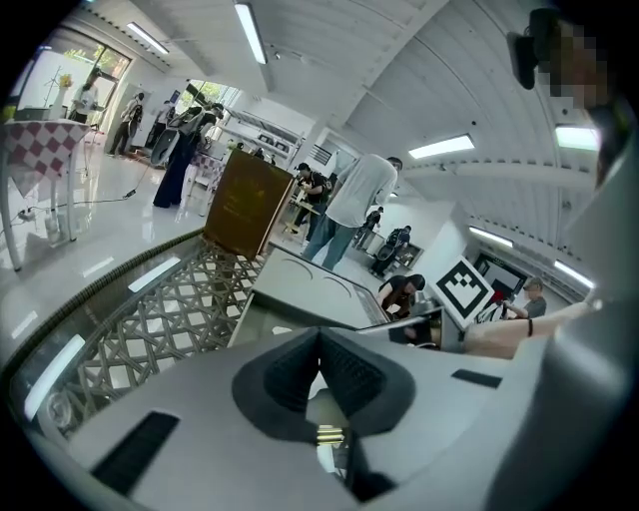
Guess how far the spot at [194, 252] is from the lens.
11 inches
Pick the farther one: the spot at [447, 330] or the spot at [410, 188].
The spot at [410, 188]
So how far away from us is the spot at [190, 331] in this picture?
6 inches
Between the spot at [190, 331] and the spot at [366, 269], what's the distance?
164 inches
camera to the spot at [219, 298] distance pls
9 inches
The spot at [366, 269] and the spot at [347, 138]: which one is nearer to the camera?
The spot at [347, 138]
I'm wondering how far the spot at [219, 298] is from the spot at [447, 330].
12 inches
